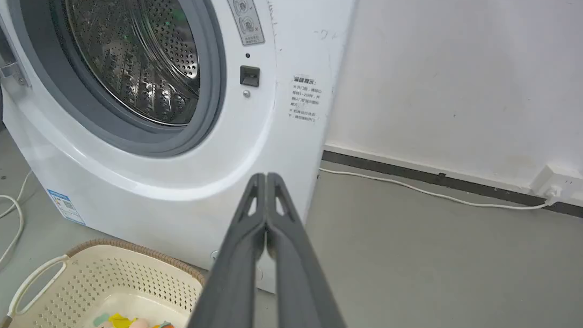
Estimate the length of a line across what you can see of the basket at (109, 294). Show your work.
True size ≈ 30.5 cm
Endpoints: (6, 316), (202, 275)
Size in the image = √((202 - 6)² + (316 - 275)²) = 200 px
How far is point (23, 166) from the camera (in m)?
0.877
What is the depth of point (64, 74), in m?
0.433
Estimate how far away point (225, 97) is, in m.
0.328
